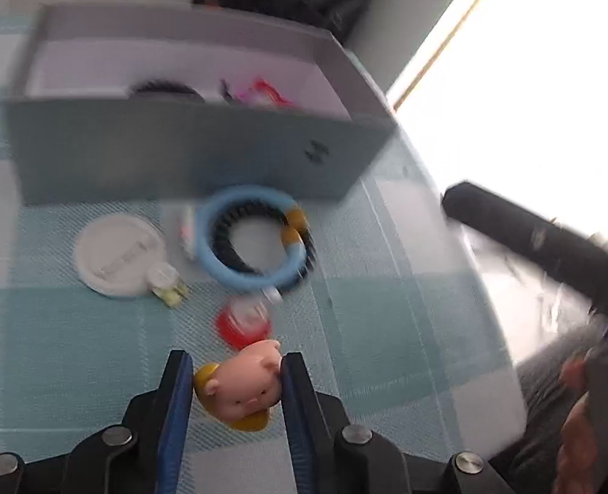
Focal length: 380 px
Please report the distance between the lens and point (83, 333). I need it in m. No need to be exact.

Depth: 0.13 m.

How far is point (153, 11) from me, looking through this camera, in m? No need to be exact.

Roughly 0.17 m.

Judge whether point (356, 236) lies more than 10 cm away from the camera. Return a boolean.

true

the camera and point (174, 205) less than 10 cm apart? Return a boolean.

false

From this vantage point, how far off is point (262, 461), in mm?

I'd say 131 mm.

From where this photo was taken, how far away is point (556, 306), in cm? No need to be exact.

Its depth is about 108 cm.

